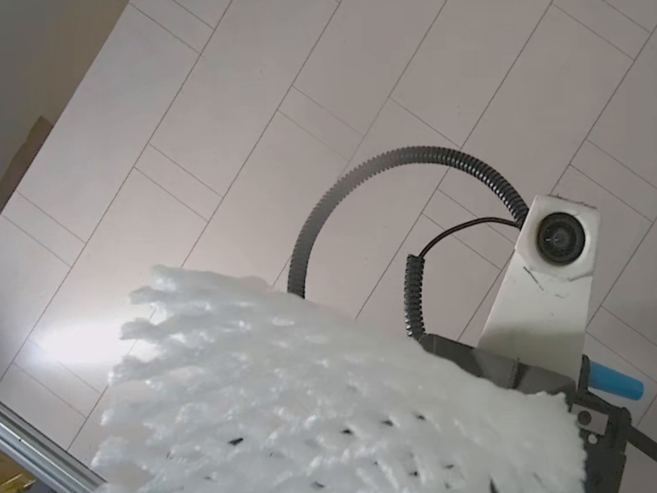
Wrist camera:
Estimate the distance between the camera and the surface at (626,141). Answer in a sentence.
The surface at (626,141) lies at roughly 69.3 cm from the camera.
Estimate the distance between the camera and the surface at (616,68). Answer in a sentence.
The surface at (616,68) lies at roughly 69.6 cm from the camera.
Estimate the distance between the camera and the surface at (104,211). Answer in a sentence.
The surface at (104,211) lies at roughly 93.0 cm from the camera.
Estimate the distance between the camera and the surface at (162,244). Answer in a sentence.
The surface at (162,244) lies at roughly 90.2 cm from the camera.
